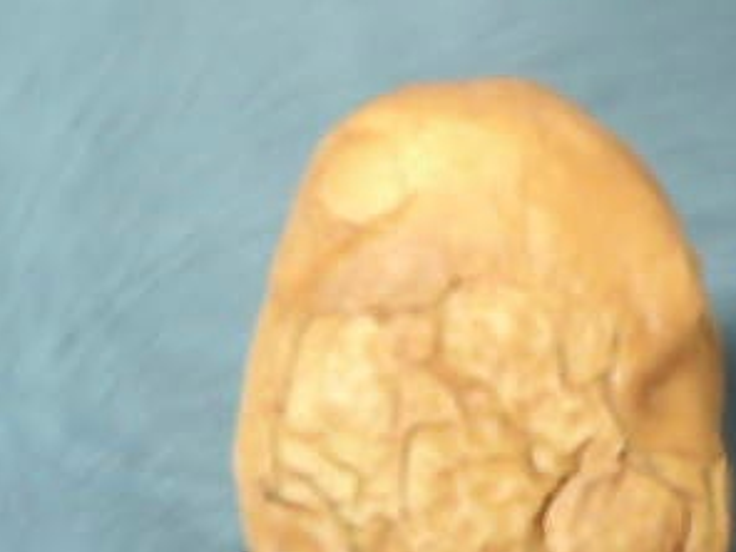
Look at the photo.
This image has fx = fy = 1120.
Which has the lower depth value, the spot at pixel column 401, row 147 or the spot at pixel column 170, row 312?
the spot at pixel column 401, row 147
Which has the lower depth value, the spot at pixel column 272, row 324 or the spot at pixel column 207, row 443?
the spot at pixel column 272, row 324
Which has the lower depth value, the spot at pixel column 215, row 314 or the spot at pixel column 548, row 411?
the spot at pixel column 548, row 411
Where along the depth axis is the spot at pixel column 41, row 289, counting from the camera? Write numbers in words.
twenty-two centimetres
